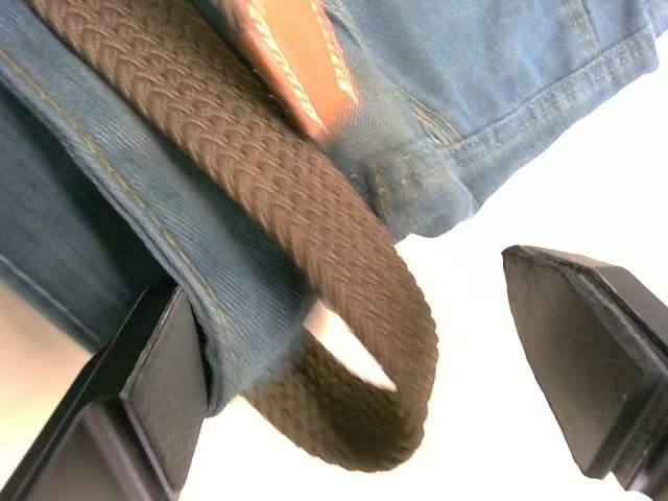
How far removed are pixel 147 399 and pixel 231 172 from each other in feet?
0.134

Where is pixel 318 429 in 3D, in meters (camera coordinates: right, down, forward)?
(-0.004, 0.042, 0.094)

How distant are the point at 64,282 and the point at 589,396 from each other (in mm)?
101

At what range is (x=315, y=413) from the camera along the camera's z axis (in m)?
0.095

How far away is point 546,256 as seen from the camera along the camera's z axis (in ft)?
0.274

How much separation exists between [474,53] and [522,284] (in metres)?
0.115

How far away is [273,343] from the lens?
88 millimetres

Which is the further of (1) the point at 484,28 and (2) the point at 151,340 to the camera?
(1) the point at 484,28

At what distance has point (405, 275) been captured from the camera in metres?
0.090

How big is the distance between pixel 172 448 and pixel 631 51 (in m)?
0.285

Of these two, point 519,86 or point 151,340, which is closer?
point 151,340

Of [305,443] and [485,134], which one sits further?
[485,134]

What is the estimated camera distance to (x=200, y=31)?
8.4cm

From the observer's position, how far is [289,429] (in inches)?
3.69

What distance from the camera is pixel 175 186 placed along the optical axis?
0.076 m

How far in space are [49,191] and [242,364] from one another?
52 millimetres

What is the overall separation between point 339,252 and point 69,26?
66 millimetres

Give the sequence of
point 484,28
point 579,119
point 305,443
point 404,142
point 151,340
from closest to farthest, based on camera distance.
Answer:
1. point 151,340
2. point 305,443
3. point 404,142
4. point 484,28
5. point 579,119

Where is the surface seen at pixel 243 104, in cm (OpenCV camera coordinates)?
(-1.9, -2.9, 8.4)

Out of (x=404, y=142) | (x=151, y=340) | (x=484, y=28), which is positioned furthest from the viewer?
(x=484, y=28)

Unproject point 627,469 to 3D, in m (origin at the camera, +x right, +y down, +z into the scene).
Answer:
(0.045, 0.035, 0.063)

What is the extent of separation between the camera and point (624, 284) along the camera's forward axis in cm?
6.9

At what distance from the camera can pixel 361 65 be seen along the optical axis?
13.0 cm
